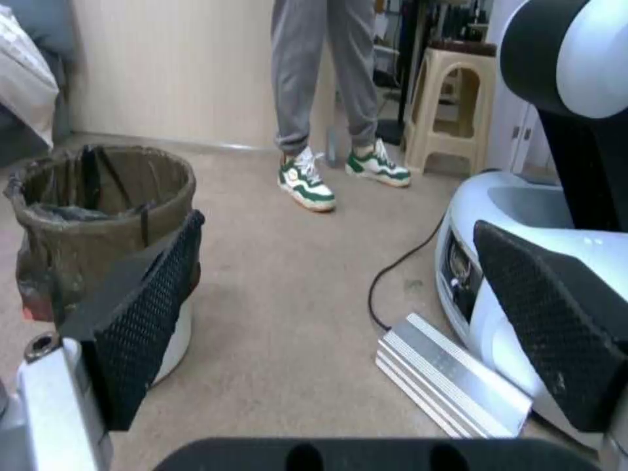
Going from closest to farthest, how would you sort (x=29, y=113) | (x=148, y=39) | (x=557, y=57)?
(x=557, y=57) < (x=29, y=113) < (x=148, y=39)

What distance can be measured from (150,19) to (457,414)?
152.0 cm

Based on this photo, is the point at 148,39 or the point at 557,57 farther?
the point at 148,39

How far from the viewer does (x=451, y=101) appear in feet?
5.512

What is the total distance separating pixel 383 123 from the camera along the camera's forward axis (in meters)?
2.026

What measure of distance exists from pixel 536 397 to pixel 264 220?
0.764 metres

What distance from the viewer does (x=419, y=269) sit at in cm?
89.9

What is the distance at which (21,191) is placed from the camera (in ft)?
1.474

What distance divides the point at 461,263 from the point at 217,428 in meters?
0.522

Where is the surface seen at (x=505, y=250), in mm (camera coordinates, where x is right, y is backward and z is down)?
(62, -104, 3)

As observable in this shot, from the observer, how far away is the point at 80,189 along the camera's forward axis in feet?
1.860

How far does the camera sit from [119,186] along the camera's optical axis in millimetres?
618

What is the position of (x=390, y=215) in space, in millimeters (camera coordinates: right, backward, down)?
(266, -1142, -56)

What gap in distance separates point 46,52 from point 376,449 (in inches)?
66.35

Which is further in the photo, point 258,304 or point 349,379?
point 258,304

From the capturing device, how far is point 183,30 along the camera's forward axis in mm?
1346

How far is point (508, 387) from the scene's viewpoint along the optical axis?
1.756 ft

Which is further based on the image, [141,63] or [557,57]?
[141,63]

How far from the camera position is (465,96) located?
5.343 feet

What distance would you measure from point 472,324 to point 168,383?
1.827ft

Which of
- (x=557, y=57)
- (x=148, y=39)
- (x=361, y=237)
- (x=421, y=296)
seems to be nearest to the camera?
(x=557, y=57)

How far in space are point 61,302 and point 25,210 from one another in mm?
98

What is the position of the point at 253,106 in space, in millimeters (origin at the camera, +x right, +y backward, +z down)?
(-287, -1467, -448)
